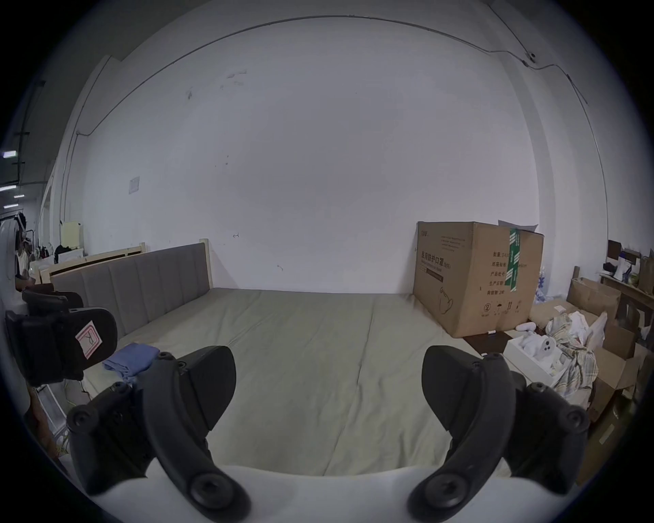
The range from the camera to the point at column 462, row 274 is 67.6 cm.
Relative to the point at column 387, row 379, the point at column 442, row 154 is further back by 57.6 cm.
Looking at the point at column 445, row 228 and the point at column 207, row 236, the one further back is the point at column 207, row 236.
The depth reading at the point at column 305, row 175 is 118.1 cm.
